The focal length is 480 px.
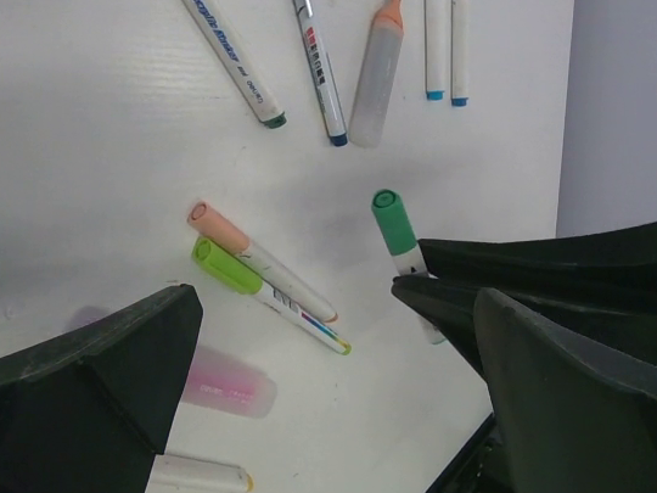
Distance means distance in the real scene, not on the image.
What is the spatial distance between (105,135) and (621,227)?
68.3cm

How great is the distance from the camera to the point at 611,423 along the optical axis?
0.225ft

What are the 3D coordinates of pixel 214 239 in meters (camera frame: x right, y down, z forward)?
(-0.054, -0.004, 0.230)

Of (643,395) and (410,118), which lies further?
(410,118)

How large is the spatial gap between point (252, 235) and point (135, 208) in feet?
0.21

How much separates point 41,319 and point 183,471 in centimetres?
10.5

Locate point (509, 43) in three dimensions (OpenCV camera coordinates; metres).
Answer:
(0.177, -0.199, 0.454)

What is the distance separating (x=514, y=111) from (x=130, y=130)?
0.41 metres

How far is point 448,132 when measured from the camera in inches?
15.43

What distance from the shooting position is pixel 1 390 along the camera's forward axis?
2.77 inches

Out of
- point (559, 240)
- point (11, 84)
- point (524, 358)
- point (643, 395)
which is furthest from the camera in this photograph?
point (559, 240)

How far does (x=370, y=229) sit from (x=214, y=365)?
5.61 inches

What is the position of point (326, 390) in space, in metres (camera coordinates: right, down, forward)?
(-0.001, 0.097, 0.323)

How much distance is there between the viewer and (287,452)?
0.30m

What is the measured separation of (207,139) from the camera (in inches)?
8.82

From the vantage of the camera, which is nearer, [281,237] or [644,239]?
[644,239]

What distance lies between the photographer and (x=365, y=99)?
294 mm

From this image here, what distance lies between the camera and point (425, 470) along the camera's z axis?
0.47 m

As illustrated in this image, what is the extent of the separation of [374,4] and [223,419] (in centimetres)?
26.3

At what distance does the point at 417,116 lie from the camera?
1.158 feet

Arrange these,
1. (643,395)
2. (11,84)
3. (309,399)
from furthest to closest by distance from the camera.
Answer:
(309,399), (11,84), (643,395)

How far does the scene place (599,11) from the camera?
1.991 feet
